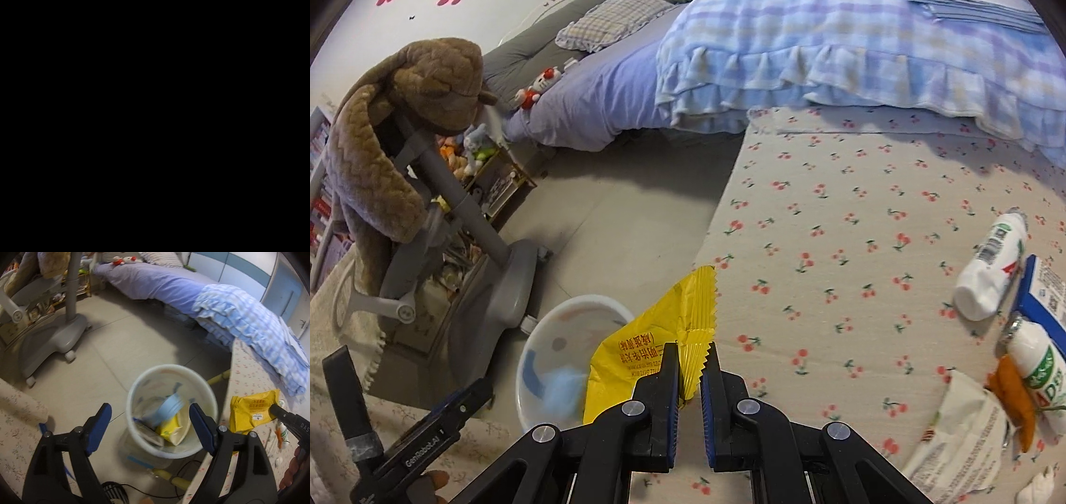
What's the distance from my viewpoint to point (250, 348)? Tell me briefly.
34.1cm.
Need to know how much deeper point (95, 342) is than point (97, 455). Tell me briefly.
About 31.1cm.
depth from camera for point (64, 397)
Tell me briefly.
Roughly 46.3cm.
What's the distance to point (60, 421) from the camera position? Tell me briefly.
40.1cm, roughly.
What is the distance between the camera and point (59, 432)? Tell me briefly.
Roughly 37.2cm.
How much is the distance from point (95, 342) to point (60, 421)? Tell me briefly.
About 50.2cm apart.
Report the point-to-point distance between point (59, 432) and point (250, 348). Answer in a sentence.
It's about 88.8cm.
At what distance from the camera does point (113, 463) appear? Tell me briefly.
Approximately 35.8cm.
